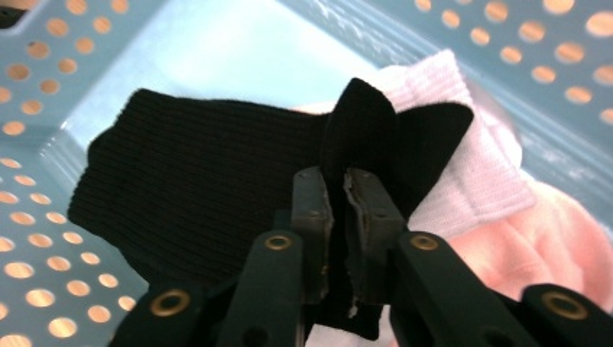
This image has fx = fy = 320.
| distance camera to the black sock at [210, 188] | 14.1 cm. |
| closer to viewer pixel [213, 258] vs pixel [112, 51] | Pixel [213, 258]. |
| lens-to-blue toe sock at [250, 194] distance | No blue toe sock visible. |
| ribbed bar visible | No. |
